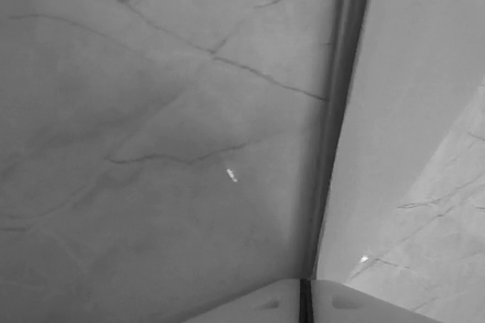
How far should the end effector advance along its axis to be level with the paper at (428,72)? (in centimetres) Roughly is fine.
about 3cm
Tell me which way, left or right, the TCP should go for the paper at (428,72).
right
